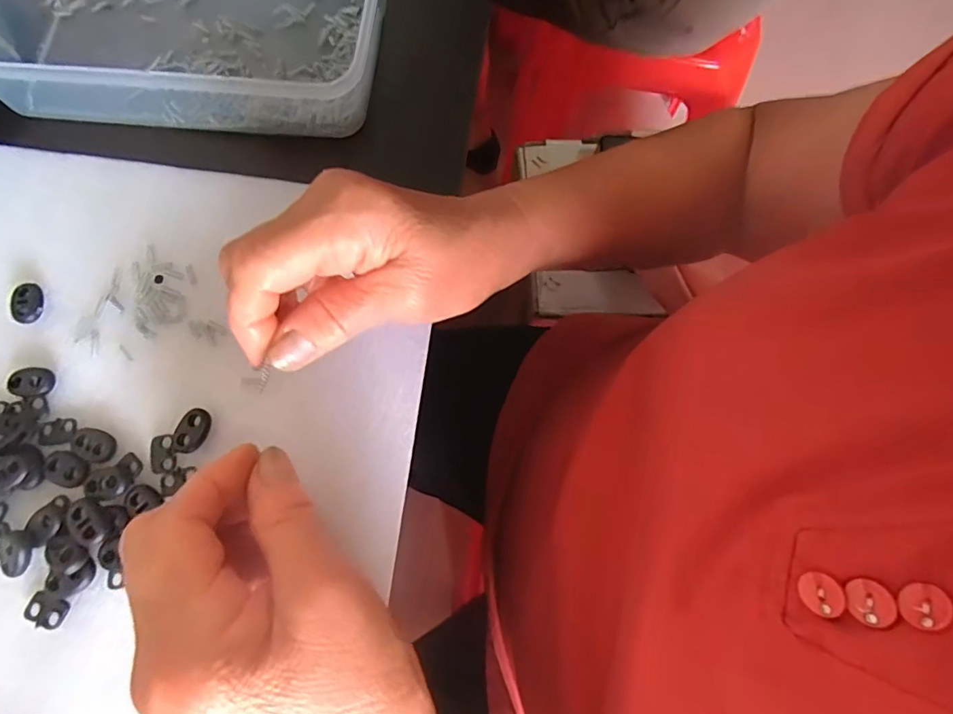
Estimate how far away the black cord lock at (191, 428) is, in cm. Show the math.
Endpoints: (205, 410), (177, 453)
True size ≈ 2.5 cm
Size in the image = sqrt((205 - 177)^2 + (453 - 410)^2) = 51 px
Focal length ≈ 520 px
Depth = focal length * true size / size in the image = 520 * 2.5 / 51 = 25.5 cm
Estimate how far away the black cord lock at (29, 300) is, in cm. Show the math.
Endpoints: (26, 282), (26, 324)
True size ≈ 2.2 cm
Size in the image = 324 - 282 = 42 px
Depth = focal length * true size / size in the image = 520 * 2.2 / 42 = 27.2 cm
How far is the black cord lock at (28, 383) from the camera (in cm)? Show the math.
Endpoints: (6, 386), (55, 379)
True size ≈ 2.5 cm
Size in the image = sqrt((55 - 6)^2 + (386 - 379)^2) = 49 px
Depth = focal length * true size / size in the image = 520 * 2.5 / 49 = 26.5 cm
